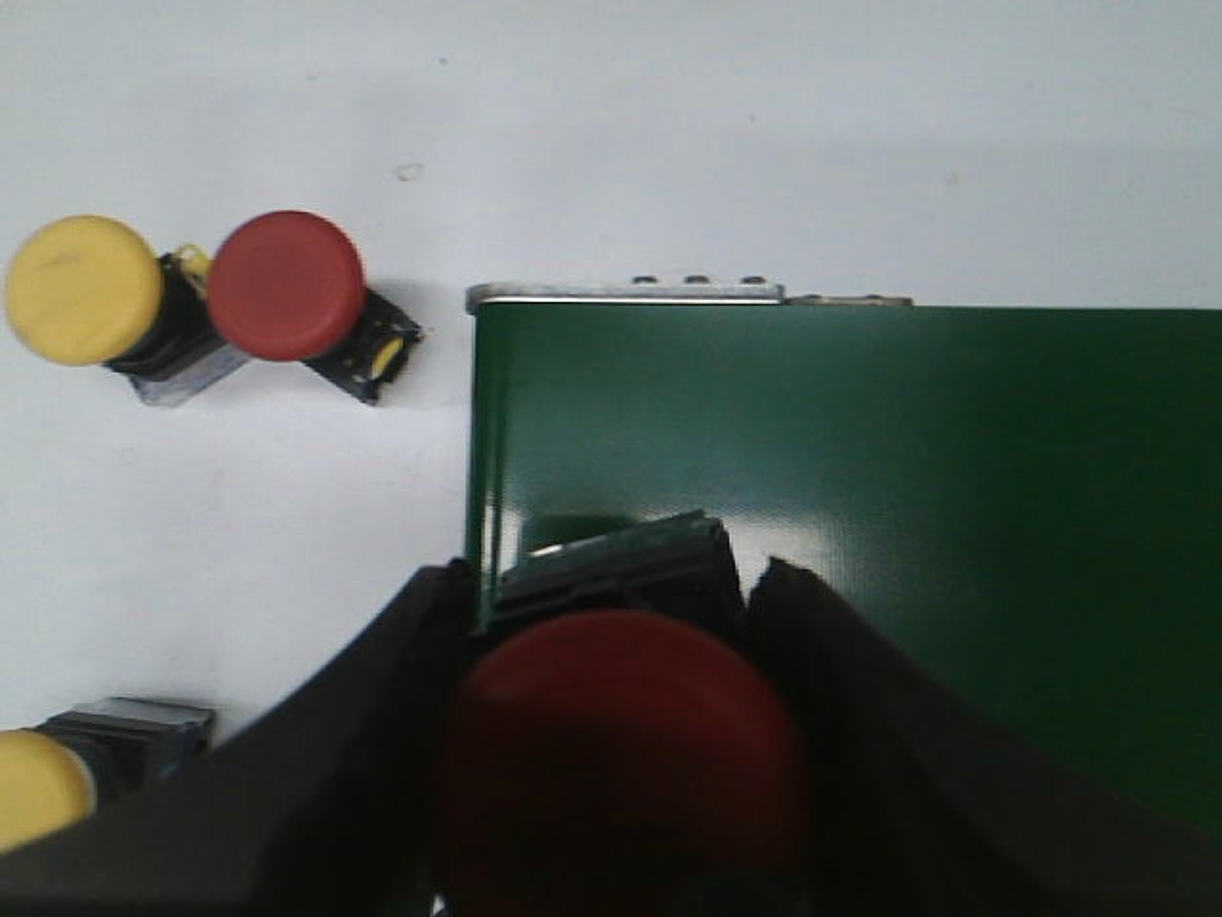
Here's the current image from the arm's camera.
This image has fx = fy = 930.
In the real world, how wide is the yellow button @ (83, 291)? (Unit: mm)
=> Approx. 37 millimetres
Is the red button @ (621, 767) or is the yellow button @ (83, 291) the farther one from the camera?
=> The yellow button
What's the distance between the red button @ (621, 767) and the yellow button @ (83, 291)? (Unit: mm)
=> Approx. 202 millimetres
